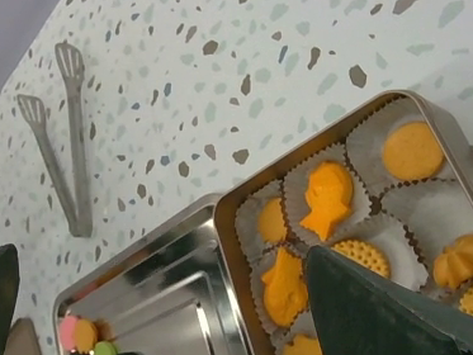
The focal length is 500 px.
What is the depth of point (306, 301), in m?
0.40
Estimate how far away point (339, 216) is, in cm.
37.1
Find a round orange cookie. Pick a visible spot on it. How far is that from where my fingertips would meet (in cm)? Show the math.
Where the fingertips would meet: at (161, 259), depth: about 14.9 cm
Round orange cookie: at (411, 154), depth: about 34.0 cm
Ahead = object depth - fingertip depth = 34.0 - 14.9 = 19.1 cm
Right of the fingertips: about 17.0 cm
Down from the fingertips: about -4.9 cm
Total distance = sqrt(ahead^2 + right^2 + down^2) = sqrt(19.1^2 + 17.0^2 + (-4.9)^2) = 26.0 cm
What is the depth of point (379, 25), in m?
0.38
